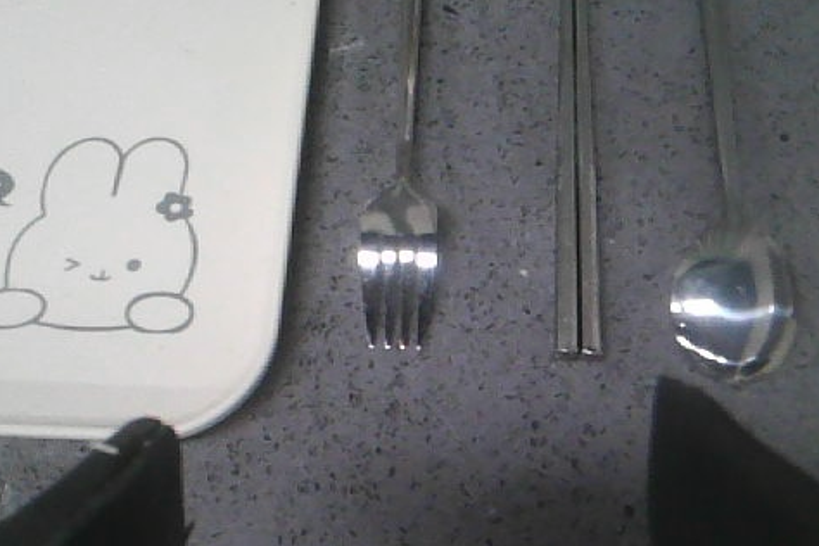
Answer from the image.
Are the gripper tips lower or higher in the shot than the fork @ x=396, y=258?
Lower.
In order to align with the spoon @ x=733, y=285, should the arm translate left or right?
right
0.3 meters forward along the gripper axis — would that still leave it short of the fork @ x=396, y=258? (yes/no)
No.
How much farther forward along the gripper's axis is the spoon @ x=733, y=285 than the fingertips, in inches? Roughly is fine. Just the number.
6
